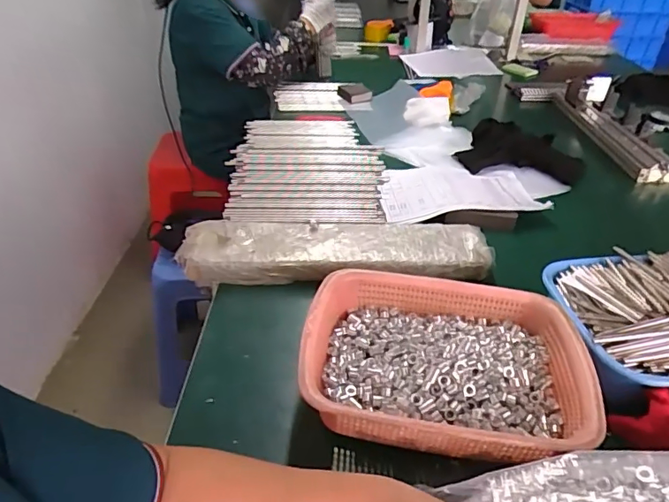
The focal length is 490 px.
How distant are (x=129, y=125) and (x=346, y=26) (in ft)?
2.844

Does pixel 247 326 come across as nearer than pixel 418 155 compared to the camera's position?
Yes

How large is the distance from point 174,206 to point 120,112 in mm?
438

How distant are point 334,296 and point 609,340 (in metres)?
0.306

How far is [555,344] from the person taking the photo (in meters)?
0.562

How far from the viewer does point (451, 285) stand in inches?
23.74

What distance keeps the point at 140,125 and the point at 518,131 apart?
1.244 meters

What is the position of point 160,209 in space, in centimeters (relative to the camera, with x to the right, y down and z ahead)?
(-53.1, -12.5, 150.6)

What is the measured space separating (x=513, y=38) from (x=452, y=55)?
0.215 meters

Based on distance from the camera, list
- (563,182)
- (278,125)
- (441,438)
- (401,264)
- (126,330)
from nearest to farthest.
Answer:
(441,438)
(401,264)
(563,182)
(278,125)
(126,330)

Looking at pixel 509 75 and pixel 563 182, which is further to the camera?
pixel 509 75

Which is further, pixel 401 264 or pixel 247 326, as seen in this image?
pixel 401 264

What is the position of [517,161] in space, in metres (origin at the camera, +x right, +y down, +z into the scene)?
(0.374, -0.183, 1.008)

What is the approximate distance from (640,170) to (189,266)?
878mm

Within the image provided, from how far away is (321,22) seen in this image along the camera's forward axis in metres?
1.263

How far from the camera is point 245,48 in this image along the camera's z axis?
120.8 cm

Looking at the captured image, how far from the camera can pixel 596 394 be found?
0.474m

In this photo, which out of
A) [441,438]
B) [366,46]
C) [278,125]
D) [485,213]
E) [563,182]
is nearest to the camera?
[441,438]

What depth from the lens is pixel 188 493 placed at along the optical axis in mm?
369

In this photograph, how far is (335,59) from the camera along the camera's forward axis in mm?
1558

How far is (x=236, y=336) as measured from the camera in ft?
2.021

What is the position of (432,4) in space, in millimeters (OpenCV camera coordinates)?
(328, -822, 1647)

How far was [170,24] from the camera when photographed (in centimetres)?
122.3
